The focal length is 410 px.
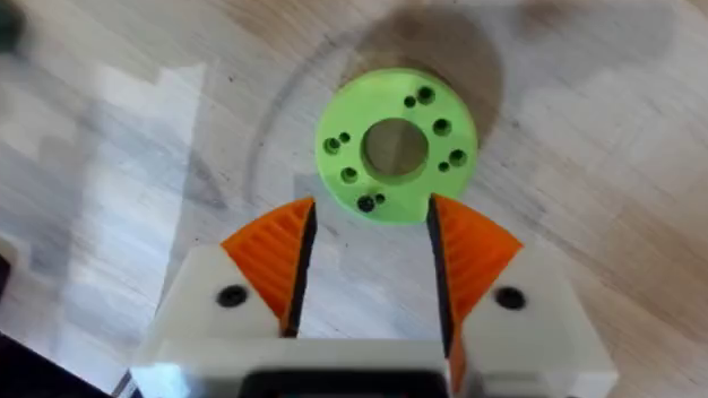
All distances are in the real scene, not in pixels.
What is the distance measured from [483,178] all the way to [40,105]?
0.926 feet

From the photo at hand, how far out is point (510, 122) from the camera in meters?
0.234

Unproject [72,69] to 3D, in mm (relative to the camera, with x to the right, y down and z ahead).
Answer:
(-173, -80, 256)

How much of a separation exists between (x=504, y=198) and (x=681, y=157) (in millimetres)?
97

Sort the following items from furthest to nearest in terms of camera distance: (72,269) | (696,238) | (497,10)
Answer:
(72,269) > (696,238) > (497,10)

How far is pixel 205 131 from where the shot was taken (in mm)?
257

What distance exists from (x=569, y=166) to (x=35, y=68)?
12.96 inches

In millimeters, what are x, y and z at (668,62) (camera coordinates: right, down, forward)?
(166, -72, 215)

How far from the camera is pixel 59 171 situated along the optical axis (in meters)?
0.279

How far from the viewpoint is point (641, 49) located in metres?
0.214

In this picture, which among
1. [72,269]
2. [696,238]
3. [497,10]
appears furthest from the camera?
[72,269]

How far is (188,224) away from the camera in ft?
0.917

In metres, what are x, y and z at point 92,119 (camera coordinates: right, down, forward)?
(-0.166, -0.051, 0.264)

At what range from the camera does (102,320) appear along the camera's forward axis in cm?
31.6

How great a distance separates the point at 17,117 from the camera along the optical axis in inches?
10.63

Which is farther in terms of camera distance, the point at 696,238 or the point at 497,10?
the point at 696,238

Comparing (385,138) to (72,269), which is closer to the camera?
(385,138)

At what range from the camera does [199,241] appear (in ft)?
0.929

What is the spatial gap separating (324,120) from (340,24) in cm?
5.5

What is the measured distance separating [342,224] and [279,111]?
0.080m

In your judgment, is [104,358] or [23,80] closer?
[23,80]

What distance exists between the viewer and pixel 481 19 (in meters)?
0.219

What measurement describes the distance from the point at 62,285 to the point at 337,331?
0.206 metres
